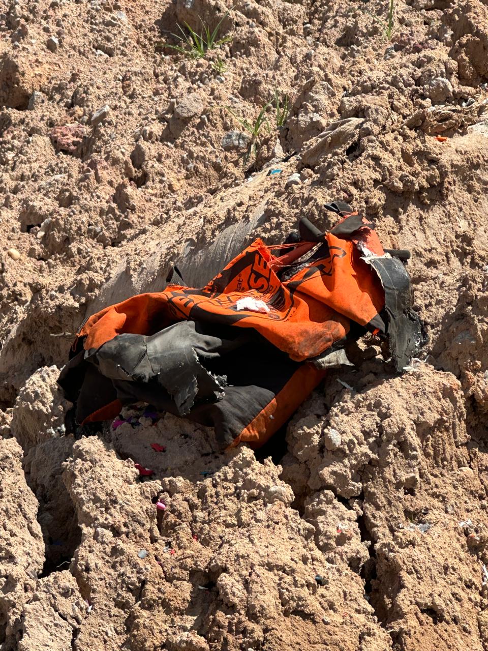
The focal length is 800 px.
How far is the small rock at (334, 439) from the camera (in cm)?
270.5
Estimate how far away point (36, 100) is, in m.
5.42
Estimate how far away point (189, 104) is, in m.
4.88
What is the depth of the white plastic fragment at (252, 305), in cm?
294.5
